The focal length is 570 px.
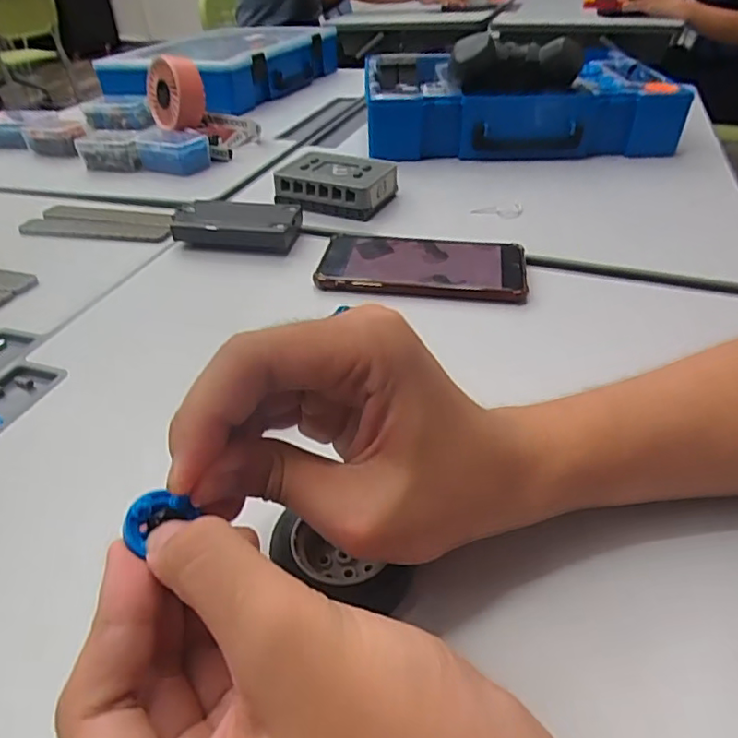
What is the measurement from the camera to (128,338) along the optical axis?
0.384 metres

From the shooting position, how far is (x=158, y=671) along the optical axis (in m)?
0.175

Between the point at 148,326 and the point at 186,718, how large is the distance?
0.922 ft

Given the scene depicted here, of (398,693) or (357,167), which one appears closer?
(398,693)

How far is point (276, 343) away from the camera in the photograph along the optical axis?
0.593 feet

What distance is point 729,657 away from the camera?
0.225 metres

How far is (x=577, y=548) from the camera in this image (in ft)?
0.834

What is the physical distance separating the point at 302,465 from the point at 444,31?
1755 millimetres

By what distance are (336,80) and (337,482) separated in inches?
38.69

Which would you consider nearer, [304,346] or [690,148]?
[304,346]

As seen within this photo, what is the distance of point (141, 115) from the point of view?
80.4 cm

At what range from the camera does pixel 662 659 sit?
0.225 meters

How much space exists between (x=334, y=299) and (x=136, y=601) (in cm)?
29.1

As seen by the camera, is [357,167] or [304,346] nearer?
[304,346]

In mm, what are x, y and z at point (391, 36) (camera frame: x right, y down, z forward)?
(64, -937, 1606)

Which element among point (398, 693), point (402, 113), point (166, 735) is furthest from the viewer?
point (402, 113)

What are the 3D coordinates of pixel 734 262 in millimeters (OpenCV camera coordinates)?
(436, -127, 680)

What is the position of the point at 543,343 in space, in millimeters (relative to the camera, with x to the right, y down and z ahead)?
(144, -21, 469)

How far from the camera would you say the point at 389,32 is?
5.404 feet

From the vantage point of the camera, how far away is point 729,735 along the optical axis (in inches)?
8.08

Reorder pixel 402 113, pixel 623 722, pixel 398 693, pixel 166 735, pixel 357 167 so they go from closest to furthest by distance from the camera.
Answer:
pixel 398 693, pixel 166 735, pixel 623 722, pixel 357 167, pixel 402 113

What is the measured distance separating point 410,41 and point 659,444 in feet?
5.481

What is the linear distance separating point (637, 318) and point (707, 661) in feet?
0.921
